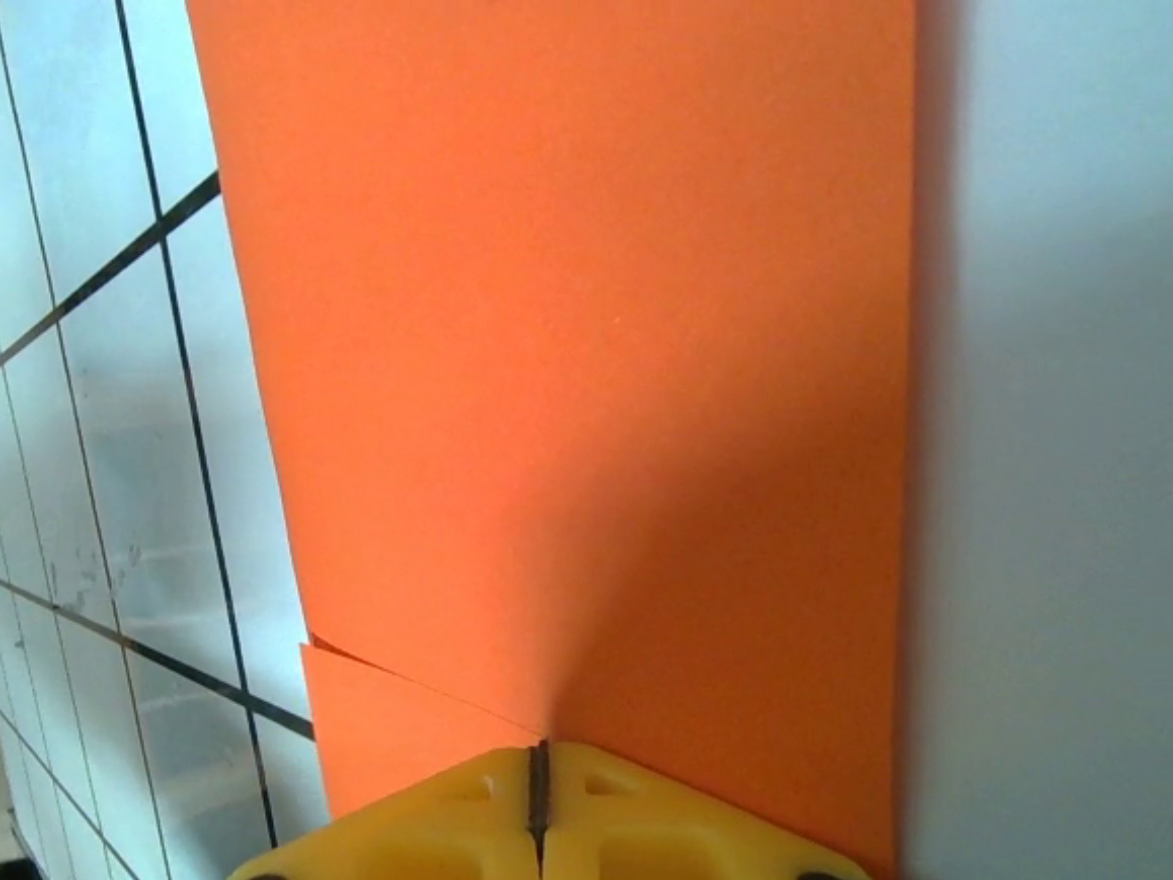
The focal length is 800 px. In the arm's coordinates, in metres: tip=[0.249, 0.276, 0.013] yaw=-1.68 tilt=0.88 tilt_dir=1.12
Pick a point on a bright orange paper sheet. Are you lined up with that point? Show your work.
Bright orange paper sheet: at (572, 254)
Where the gripper would land if lowered vertically: (562, 780)
Gap right in the picture: about 0.005 m
Gap up in the picture: about 0.060 m
Picture right, in the arm's axes = (cos(yaw), sin(yaw)) = (cos(-1.68), sin(-1.68)) = (-0.109, -0.994)
Picture up, in the arm's axes = (-sin(yaw), cos(yaw)) = (0.994, -0.109)
Move = gap right * picture right + gap up * picture up = 0.005 * (-0.109, -0.994) + 0.060 * (0.994, -0.109) = (0.059, -0.012) m
Goal = tip + move = (0.249, 0.276) + (0.059, -0.012) = (0.308, 0.264) m
Distance to move = sqrt(0.059^2 + (-0.012)^2) = 0.060 m
Lined up (within 0.02 m)? 0.060 >= 0.02, so no
